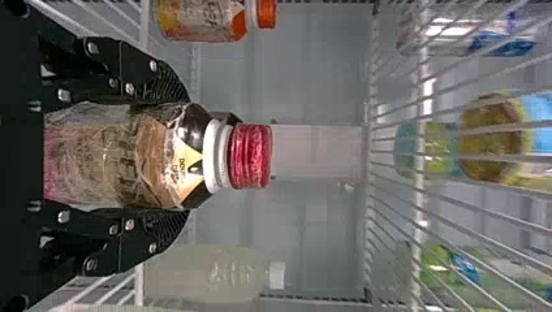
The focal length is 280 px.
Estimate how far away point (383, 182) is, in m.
0.395
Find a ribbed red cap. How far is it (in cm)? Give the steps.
Location: (250, 151)
Edges: (250, 125), (250, 187)
Span in pixels = 187 − 125 = 62 px
Physical span ≈ 3.7 cm
Distance from the camera = focal length × physical span / span in pixels = 280 × 3.7 / 62 = 16.7 cm
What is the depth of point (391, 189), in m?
0.382
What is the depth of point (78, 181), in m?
0.151
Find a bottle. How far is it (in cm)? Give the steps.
Location: (211, 21)
Edges: (158, 21), (275, 21)
Span in pixels = 275 − 158 = 117 px
Physical span ≈ 12.5 cm
Distance from the camera = focal length × physical span / span in pixels = 280 × 12.5 / 117 = 29.9 cm
